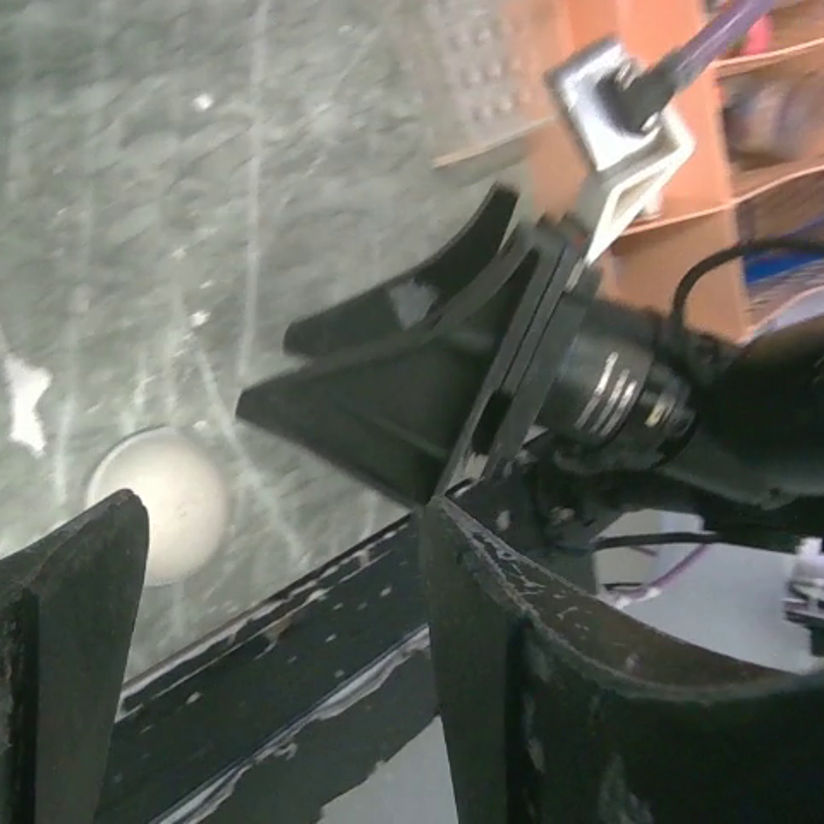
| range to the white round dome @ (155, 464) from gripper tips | 17.5 cm |
